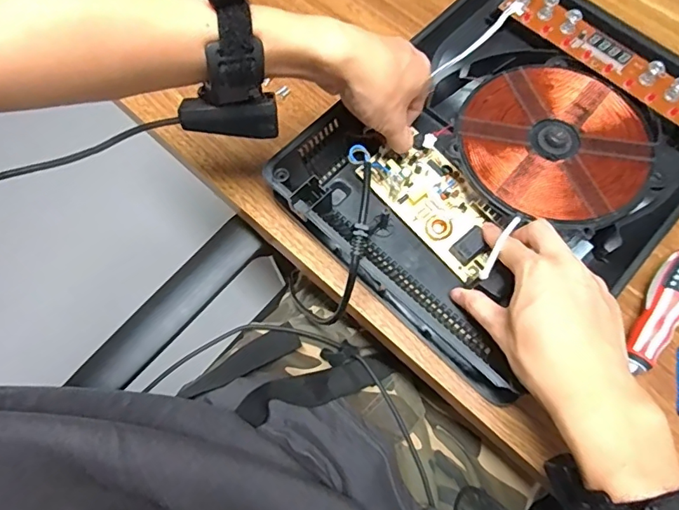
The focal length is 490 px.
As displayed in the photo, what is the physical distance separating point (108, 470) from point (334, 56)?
0.975ft

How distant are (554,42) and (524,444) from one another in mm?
359

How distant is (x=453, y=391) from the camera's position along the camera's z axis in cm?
39.8

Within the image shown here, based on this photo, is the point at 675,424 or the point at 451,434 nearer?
the point at 675,424

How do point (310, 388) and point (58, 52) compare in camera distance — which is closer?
point (58, 52)

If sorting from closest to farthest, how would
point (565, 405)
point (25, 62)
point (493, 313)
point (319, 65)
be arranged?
point (25, 62) < point (565, 405) < point (319, 65) < point (493, 313)

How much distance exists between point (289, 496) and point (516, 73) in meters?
0.402

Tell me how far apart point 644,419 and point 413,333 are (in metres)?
0.176

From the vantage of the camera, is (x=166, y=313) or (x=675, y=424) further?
(x=166, y=313)

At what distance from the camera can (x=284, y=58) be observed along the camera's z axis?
314 mm

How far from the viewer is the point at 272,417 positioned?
468mm

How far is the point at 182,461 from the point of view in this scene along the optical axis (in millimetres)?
325

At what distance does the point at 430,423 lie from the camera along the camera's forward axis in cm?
54.3

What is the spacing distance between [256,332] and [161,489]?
0.240 m

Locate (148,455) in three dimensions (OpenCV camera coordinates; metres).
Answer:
(-0.125, 0.131, 0.312)

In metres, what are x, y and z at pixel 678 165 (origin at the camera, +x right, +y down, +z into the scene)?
(0.300, -0.079, 0.442)

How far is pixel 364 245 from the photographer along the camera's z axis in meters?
0.415

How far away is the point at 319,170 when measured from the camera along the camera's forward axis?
0.445 meters

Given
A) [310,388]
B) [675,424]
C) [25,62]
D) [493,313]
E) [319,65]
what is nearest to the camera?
[25,62]

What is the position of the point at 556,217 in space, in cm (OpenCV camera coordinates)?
(16.9, -2.9, 38.5)

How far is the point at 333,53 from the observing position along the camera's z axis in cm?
31.9

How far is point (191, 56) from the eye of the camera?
0.964ft

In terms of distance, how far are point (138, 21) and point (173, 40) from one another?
21 millimetres
